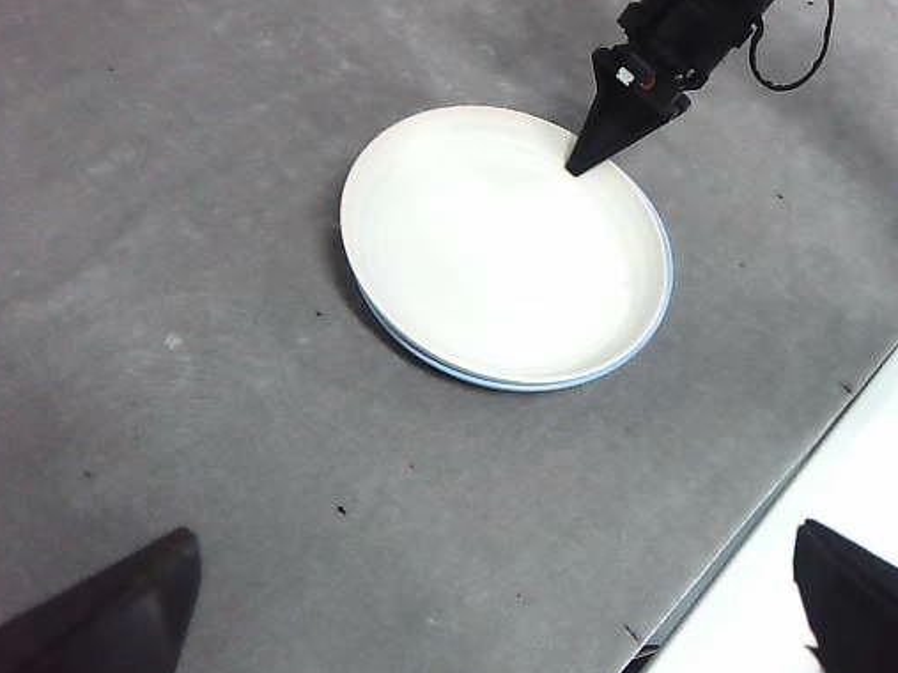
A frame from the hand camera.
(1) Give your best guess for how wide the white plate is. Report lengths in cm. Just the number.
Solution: 21.2
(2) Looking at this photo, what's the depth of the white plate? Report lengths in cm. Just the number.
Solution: 50.9
